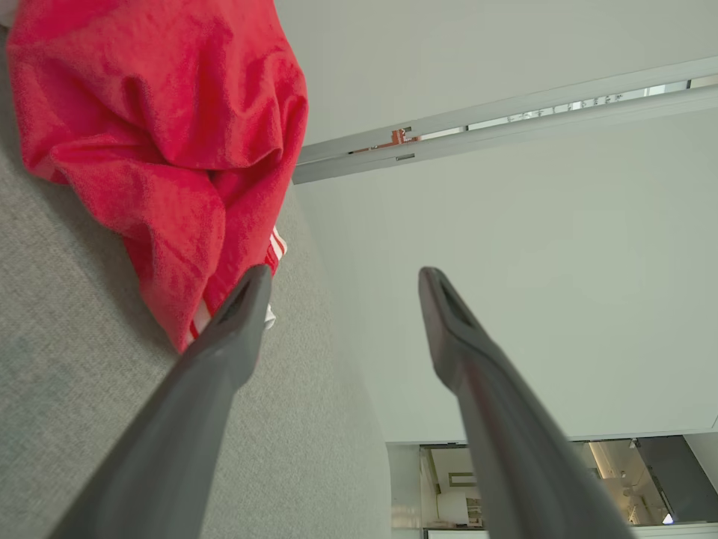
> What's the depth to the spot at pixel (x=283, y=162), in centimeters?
17.3 cm.
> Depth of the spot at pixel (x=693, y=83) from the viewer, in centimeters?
57.7 cm.
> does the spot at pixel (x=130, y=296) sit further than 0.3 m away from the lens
No.
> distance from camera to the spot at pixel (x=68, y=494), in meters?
0.130 m.
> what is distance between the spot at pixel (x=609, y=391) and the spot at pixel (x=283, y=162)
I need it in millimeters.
1126 mm.
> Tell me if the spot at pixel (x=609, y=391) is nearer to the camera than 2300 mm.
Yes.
